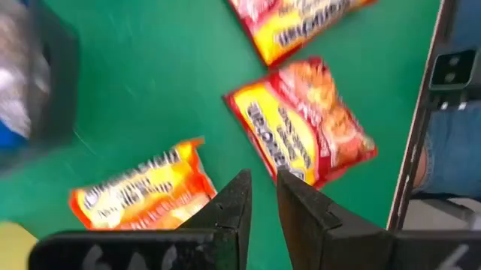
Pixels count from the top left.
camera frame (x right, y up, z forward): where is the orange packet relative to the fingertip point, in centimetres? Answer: (-9.5, -3.1, 9.7)
